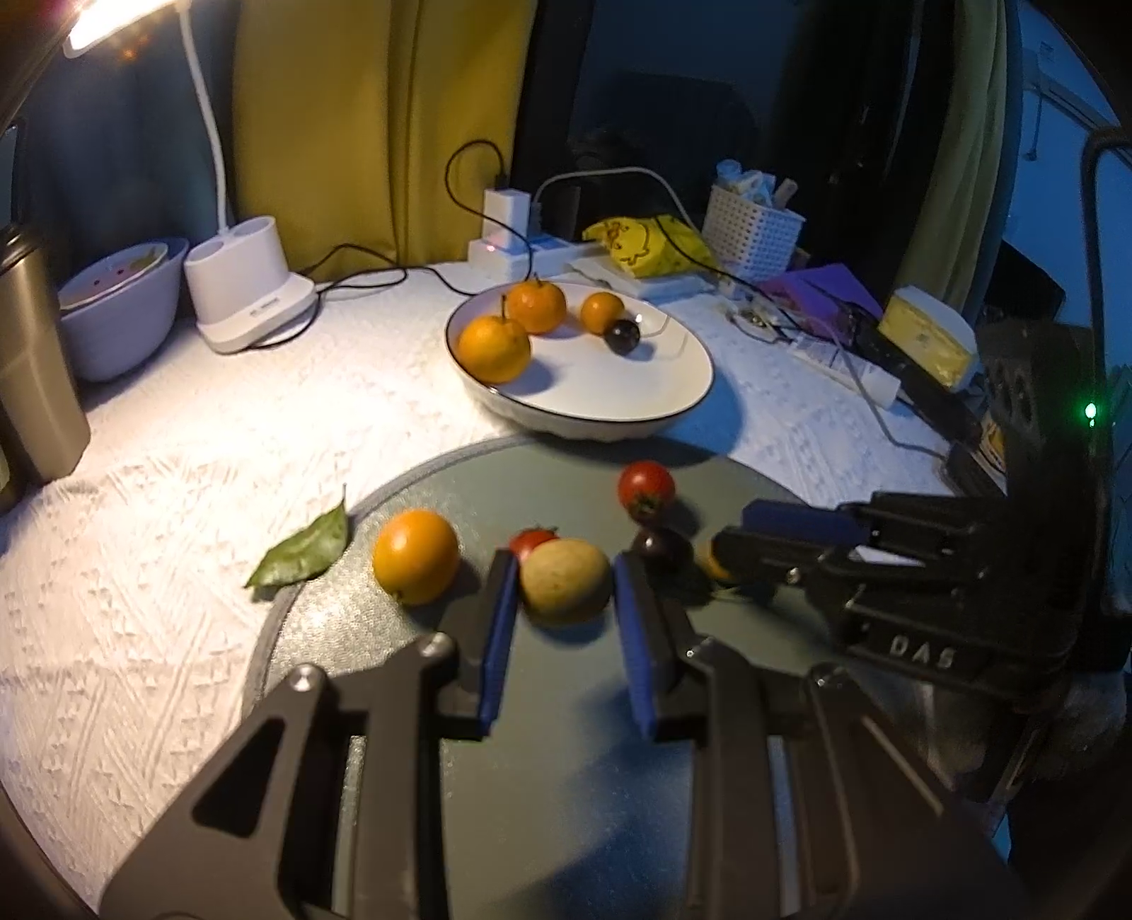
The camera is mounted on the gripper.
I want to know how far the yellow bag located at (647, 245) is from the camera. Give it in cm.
38.1
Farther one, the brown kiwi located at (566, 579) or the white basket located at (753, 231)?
white basket
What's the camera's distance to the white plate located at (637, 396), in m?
0.278
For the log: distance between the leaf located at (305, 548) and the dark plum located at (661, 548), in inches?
6.1
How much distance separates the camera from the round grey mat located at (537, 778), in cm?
11.9
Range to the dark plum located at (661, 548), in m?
0.174
